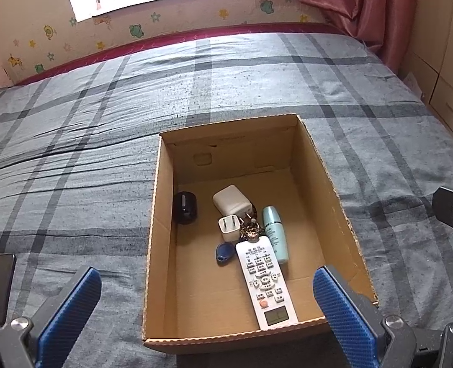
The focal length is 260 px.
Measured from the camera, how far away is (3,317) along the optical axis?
0.276 meters

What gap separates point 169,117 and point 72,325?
0.575 meters

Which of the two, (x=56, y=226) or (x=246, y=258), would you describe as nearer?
(x=246, y=258)

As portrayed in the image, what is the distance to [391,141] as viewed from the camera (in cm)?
48.2

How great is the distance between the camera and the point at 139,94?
0.694m

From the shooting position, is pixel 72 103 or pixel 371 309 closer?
pixel 371 309

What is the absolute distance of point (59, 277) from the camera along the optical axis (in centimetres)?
33.8

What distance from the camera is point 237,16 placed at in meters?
1.143

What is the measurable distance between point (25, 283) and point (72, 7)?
139.1cm

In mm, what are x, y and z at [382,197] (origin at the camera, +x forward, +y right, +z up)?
(391, 273, -21)

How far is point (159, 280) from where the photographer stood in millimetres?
250

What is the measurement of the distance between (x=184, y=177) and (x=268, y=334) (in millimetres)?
312

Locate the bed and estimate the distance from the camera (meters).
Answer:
(84, 139), 0.594 meters

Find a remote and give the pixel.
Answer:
(265, 284)

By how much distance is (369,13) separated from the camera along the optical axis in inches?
35.96

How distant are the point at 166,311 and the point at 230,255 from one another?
0.123m

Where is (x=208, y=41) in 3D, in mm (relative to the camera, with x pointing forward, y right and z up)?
(882, -61, 550)

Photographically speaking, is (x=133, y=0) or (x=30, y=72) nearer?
(x=133, y=0)

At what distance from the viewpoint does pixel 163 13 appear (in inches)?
43.13
